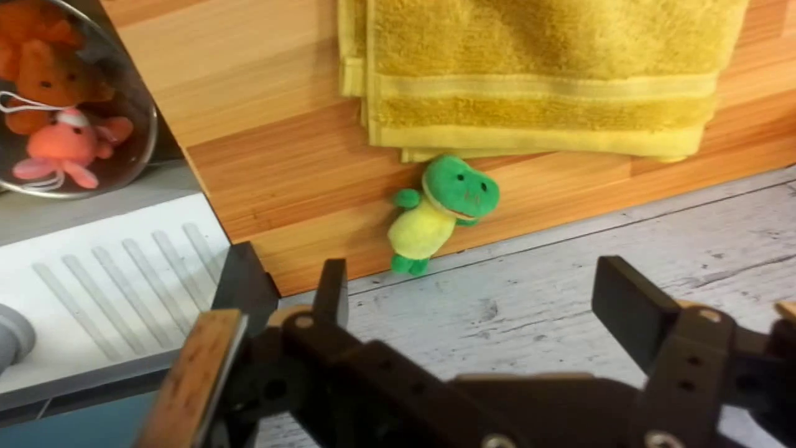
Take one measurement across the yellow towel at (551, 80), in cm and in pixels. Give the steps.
True size ≈ 17.6 cm
Opposite edges: (341, 80), (716, 80)
Size in pixels = 716 - 341 = 375 px
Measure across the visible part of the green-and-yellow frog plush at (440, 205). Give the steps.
True size ≈ 6.2 cm
Opposite edges: (393, 249), (478, 171)
Size in pixels = sqrt((478 - 393)^2 + (249 - 171)^2) = 115 px
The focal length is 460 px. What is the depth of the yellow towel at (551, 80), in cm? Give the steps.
Depth = focal length * true size / size in pixels = 460 * 17.6 / 375 = 21.6 cm
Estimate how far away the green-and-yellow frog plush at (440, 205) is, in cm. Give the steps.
Depth = focal length * true size / size in pixels = 460 * 6.2 / 115 = 24.8 cm
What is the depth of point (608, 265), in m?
0.142
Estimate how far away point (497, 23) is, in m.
0.198
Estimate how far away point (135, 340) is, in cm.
29.6
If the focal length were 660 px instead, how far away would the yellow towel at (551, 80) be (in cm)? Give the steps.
Depth = focal length * true size / size in pixels = 660 * 17.6 / 375 = 31.0 cm
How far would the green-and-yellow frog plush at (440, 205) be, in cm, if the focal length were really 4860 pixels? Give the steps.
Depth = focal length * true size / size in pixels = 4860 * 6.2 / 115 = 262.0 cm
